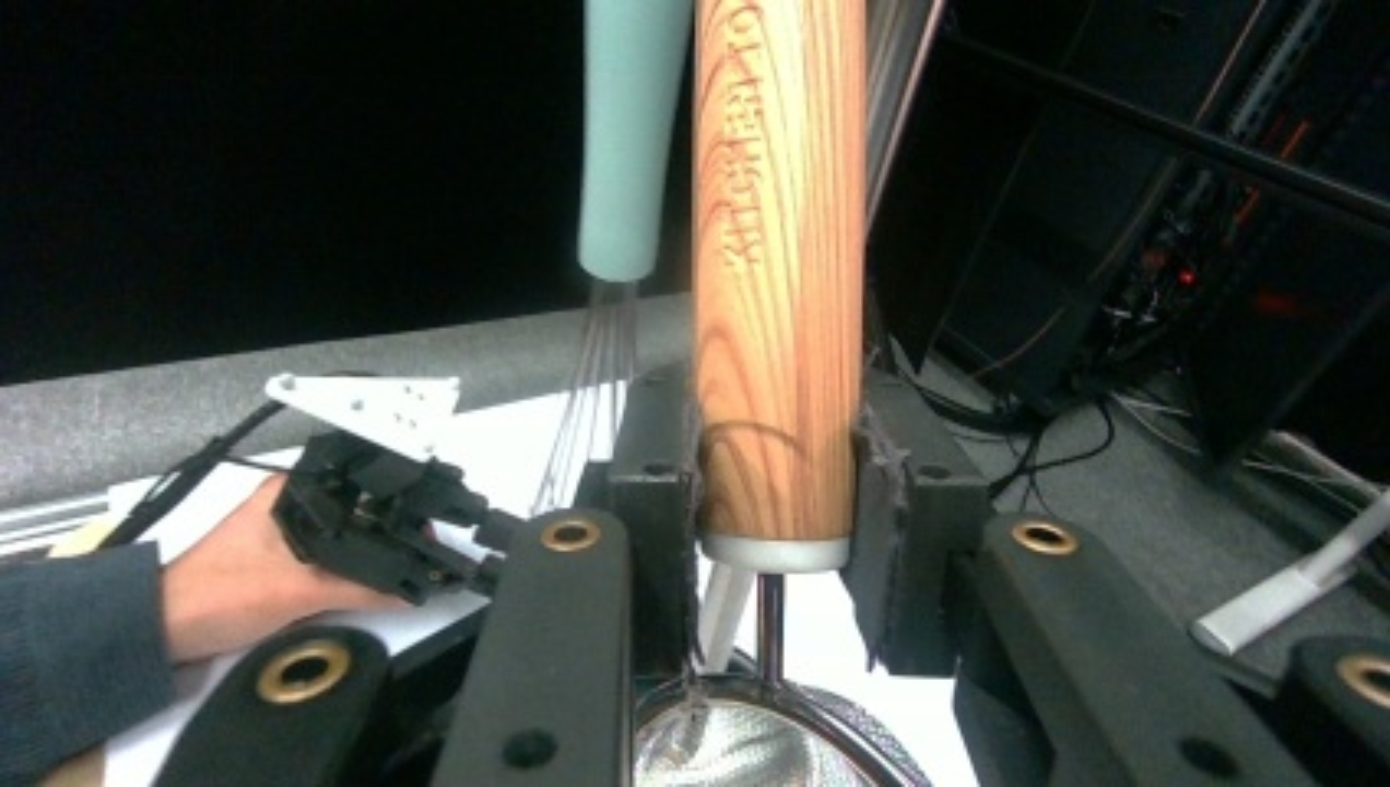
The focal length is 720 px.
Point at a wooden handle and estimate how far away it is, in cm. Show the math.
Location: (778, 47)
Edges: (696, 285), (860, 285)
Apparent span = 860 - 696 = 164 px
True span ~ 2.1 cm
Distance = focal length * true span / apparent span = 720 * 2.1 / 164 = 9.2 cm
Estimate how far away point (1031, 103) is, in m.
1.38
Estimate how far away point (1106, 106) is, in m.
1.04
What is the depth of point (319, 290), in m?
1.32
